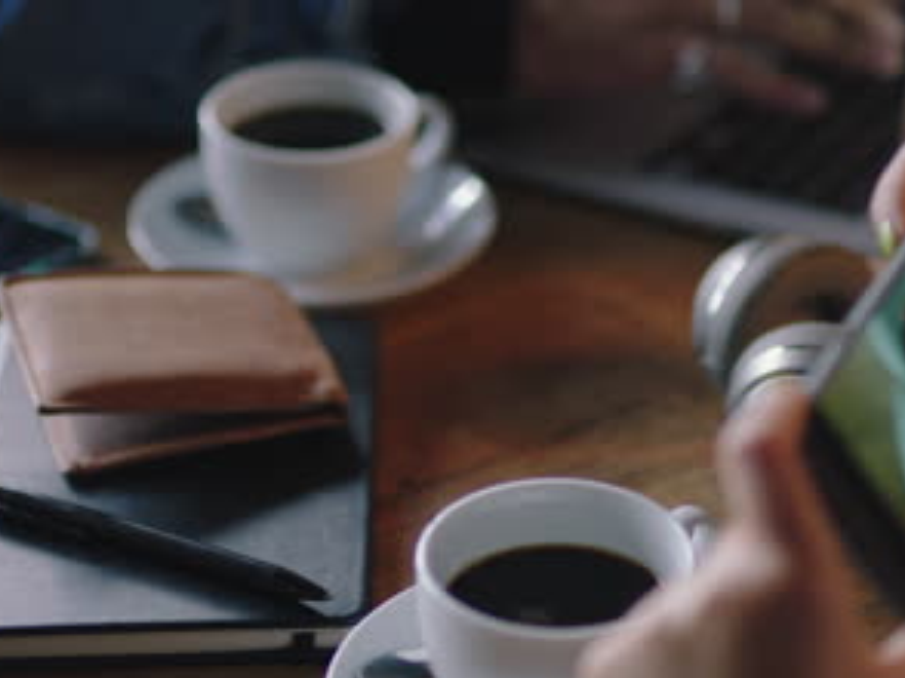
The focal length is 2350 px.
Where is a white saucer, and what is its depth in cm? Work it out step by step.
Pixel: (364, 281)
Endpoints: (127, 229), (490, 238)
Size in the image = √((490 - 127)² + (238 - 229)²) = 363 px
True size ≈ 15.4 cm
Distance from the camera = focal length · true size / size in the image = 2350 · 15.4 / 363 = 99.7 cm
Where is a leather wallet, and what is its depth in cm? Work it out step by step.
Pixel: (164, 362)
Endpoints: (16, 349), (340, 377)
Size in the image = √((340 - 16)² + (377 - 349)²) = 325 px
True size ≈ 11.6 cm
Distance from the camera = focal length · true size / size in the image = 2350 · 11.6 / 325 = 83.9 cm
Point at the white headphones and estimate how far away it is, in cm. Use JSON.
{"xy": [804, 315], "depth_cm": 84.3}
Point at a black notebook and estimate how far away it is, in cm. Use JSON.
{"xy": [170, 497], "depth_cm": 81.5}
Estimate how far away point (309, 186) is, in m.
0.924
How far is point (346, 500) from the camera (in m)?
0.817
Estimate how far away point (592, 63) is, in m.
1.104
